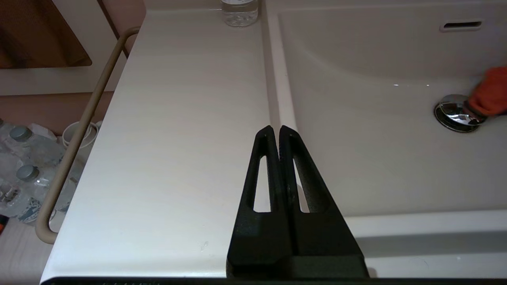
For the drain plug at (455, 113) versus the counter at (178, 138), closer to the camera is the counter.
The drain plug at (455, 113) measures 68mm across.
